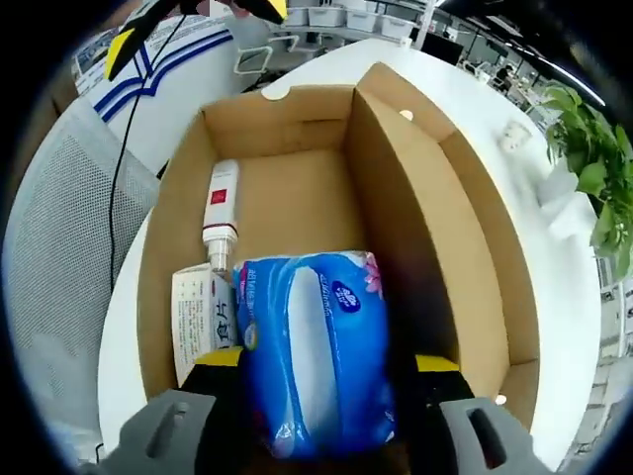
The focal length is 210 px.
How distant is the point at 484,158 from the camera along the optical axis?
0.275 metres

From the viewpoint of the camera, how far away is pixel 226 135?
0.563 ft

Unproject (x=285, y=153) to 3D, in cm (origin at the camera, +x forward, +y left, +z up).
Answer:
(21.8, 4.9, 11.7)

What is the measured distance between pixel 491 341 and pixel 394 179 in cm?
14.3

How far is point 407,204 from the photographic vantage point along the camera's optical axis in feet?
0.377

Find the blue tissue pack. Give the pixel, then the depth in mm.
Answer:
[315, 351], 98 mm

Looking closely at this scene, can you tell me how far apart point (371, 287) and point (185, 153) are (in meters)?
0.173

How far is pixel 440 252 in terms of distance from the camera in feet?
0.318

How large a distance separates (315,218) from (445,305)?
0.138m

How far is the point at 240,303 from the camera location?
0.370 feet

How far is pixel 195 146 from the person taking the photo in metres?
0.139

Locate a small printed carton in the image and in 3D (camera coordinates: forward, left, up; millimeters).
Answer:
(198, 317), at (97, 72, -34)

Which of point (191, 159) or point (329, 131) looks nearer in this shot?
point (191, 159)

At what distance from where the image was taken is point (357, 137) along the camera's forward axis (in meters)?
0.173

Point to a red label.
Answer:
[219, 197]

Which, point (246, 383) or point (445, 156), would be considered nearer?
point (246, 383)

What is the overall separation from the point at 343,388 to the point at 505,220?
223 mm

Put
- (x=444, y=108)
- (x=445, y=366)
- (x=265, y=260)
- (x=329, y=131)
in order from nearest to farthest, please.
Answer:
(x=445, y=366) < (x=265, y=260) < (x=329, y=131) < (x=444, y=108)

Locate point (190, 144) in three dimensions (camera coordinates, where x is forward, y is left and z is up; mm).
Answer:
(130, 115, 93)

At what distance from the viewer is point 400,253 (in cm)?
13.1
